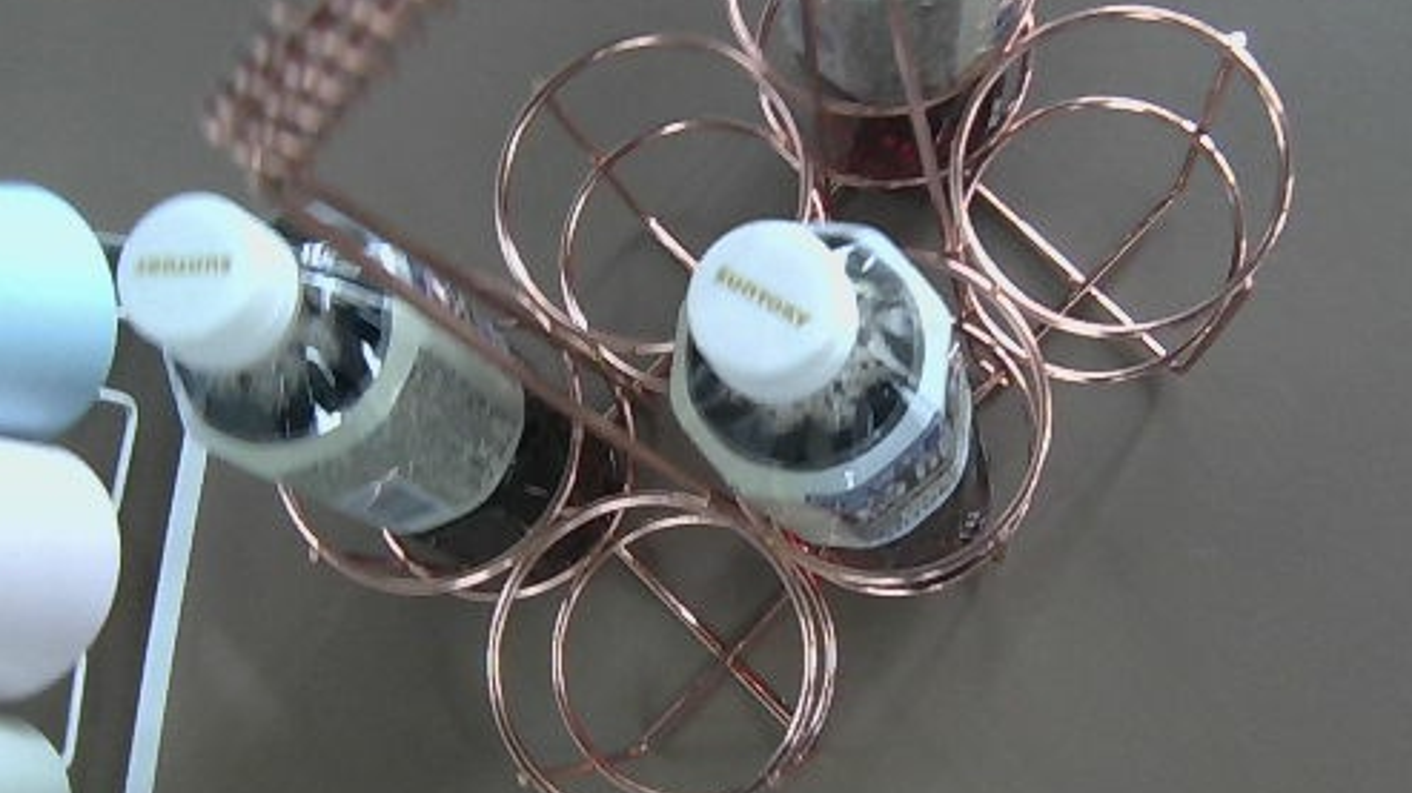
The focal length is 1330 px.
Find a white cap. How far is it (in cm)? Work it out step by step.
Position in the image: (774, 313)
Edge pixels: (773, 221), (773, 402)
Apparent size = 402 − 221 = 181 px
Physical size ≈ 3.4 cm
Distance from the camera = focal length × physical size / apparent size = 1330 × 3.4 / 181 = 25.0 cm
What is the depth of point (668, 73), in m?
0.485
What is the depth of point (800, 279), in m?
0.252
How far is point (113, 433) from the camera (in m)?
0.487
